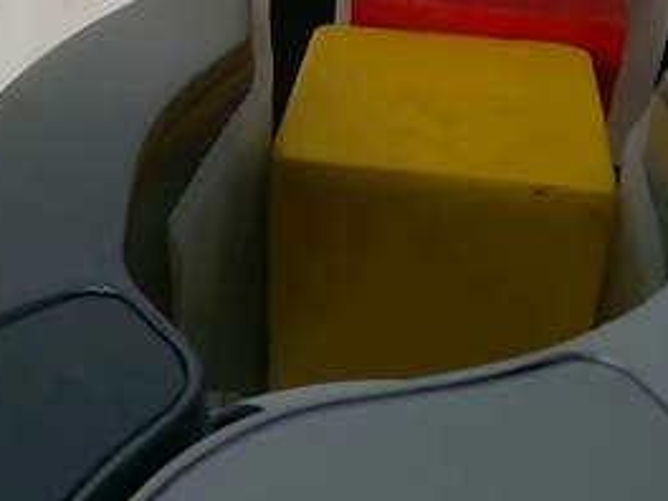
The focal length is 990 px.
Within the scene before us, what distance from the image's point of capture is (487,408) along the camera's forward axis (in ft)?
0.218

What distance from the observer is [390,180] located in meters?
0.115

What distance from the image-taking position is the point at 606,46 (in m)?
0.142

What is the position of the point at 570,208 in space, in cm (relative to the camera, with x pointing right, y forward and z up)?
(2.6, 11.4, 0.5)

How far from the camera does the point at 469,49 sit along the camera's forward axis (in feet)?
0.446

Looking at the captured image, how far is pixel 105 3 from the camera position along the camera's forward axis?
19.1 cm

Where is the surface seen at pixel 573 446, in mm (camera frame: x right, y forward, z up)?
(15, 64, -12)

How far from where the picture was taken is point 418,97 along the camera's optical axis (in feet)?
0.413

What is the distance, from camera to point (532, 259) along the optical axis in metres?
0.117

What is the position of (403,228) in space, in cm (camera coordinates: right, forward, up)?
(0.8, 11.7, 0.3)

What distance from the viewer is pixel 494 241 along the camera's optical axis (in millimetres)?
117

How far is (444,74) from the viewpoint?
0.131m
